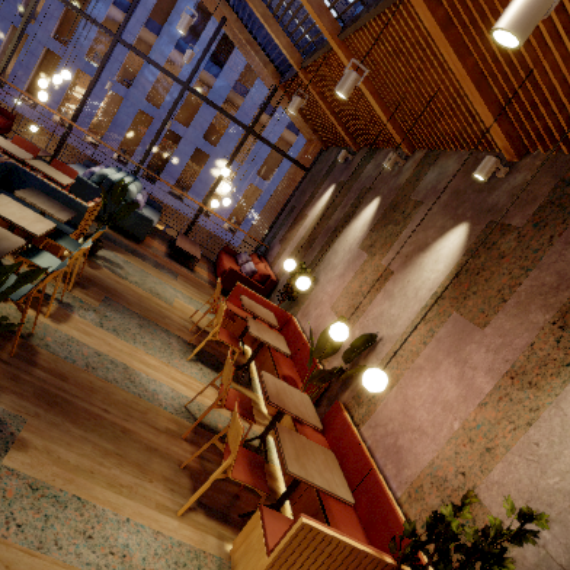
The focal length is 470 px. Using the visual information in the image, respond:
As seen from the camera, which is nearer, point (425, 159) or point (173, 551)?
point (173, 551)

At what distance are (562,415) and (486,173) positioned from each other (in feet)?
9.42

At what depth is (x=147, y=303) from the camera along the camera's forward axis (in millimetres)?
6839

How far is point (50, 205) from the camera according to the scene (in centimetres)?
545

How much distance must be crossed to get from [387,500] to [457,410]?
0.97 meters

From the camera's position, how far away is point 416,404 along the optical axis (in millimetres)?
4550

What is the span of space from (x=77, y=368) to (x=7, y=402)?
37.2 inches

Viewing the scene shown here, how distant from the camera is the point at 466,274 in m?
4.99

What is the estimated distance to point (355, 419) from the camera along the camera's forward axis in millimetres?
5228

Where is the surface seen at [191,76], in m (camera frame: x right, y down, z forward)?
(-2.46, -5.37, 11.88)

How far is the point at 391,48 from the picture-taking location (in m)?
6.06

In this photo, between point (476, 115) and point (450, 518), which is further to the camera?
point (476, 115)

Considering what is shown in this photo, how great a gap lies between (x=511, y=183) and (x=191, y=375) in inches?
165

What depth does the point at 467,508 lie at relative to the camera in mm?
3034

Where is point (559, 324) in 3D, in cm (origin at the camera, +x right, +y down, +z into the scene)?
(206, 31, 374)

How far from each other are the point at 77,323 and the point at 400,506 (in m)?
3.73

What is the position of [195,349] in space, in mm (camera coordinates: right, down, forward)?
(-1182, 847, 5962)

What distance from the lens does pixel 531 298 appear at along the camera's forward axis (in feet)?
13.4

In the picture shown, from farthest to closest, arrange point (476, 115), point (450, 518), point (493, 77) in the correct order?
1. point (476, 115)
2. point (493, 77)
3. point (450, 518)

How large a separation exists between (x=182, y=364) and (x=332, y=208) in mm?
5260

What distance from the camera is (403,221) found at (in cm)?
678

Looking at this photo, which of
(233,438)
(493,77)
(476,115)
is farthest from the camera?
(476,115)

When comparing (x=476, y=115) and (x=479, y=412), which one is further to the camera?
(x=476, y=115)
